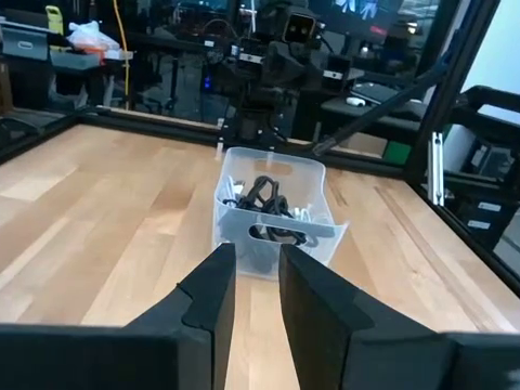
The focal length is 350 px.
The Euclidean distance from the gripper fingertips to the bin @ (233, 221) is 26.8 cm.
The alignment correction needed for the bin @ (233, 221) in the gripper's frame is 0.2 cm to the left and 9.7 cm down.
